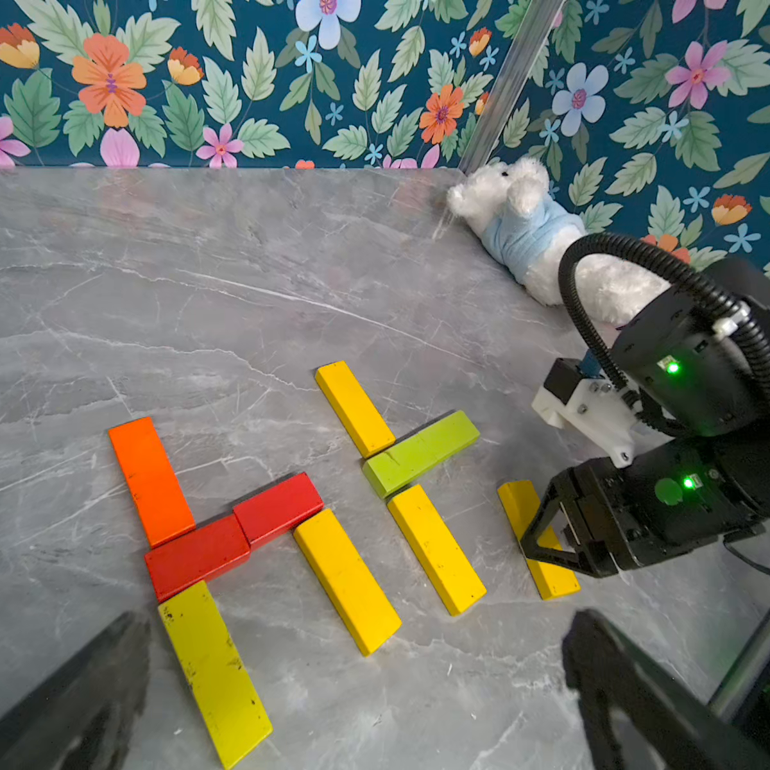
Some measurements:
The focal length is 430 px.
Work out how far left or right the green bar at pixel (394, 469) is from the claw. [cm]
right 2.3 centimeters
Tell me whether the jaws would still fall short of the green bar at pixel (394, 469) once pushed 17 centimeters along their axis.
yes
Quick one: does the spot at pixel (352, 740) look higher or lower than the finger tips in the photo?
lower
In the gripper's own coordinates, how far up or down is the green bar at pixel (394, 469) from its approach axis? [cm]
down 13.1 centimeters
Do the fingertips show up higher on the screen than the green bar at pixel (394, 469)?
no
